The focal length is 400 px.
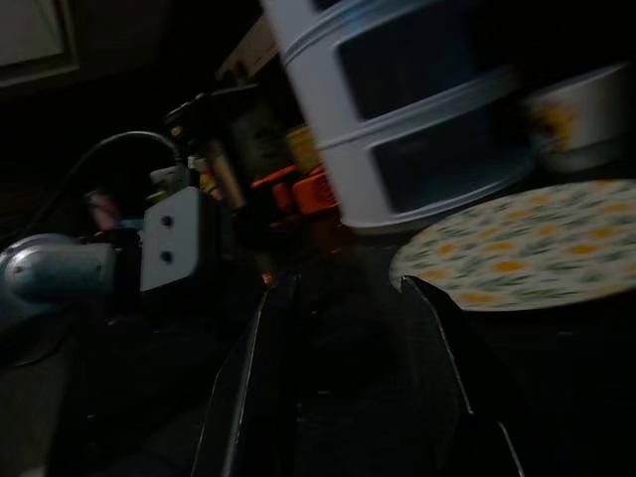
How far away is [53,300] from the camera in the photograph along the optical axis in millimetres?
225

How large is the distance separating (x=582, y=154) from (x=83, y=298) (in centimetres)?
41.2

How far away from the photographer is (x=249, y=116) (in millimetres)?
724

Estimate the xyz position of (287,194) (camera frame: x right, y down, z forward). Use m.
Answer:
(-0.049, -0.067, 0.676)

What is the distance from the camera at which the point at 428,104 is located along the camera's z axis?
36.1 cm

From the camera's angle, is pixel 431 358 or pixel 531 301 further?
pixel 531 301

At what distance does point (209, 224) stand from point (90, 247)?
8.3cm

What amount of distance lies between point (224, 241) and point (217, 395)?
0.151 meters

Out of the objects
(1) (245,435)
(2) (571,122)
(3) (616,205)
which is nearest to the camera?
(1) (245,435)

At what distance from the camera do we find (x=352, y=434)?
17.1 centimetres

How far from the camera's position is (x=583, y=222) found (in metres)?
0.267

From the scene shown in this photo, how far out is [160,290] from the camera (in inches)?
8.01

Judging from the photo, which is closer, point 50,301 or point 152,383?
point 50,301

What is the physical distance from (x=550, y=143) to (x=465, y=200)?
0.317 ft

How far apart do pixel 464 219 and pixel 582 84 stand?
152 millimetres

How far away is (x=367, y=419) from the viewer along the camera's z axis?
178 mm

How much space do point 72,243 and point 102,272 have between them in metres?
0.032

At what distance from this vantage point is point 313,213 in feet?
2.087

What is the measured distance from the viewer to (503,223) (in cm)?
32.0

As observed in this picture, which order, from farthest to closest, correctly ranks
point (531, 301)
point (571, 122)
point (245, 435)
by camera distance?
point (571, 122) > point (531, 301) > point (245, 435)

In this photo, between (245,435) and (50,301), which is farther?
(50,301)

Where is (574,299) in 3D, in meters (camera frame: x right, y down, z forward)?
(0.119, 0.030, 0.184)

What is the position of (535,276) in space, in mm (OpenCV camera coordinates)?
(124, 24, 226)
